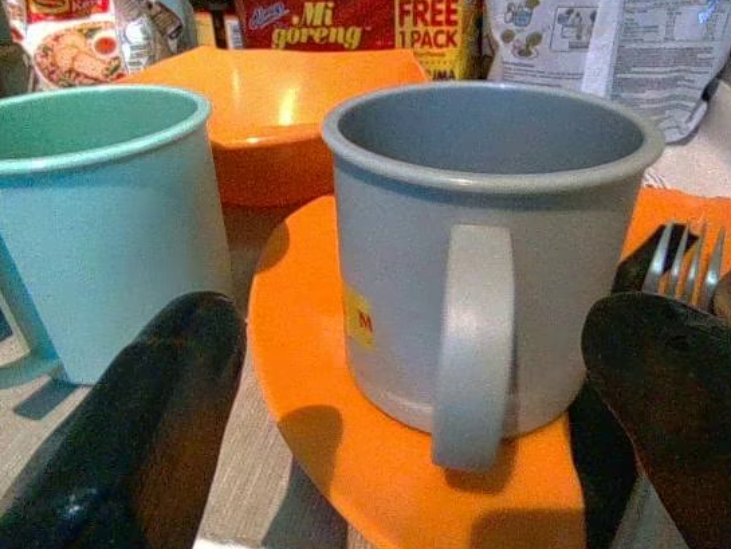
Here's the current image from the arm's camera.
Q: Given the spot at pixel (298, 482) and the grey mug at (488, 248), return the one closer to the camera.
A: grey mug at (488, 248)
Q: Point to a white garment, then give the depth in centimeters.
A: Not in frame.
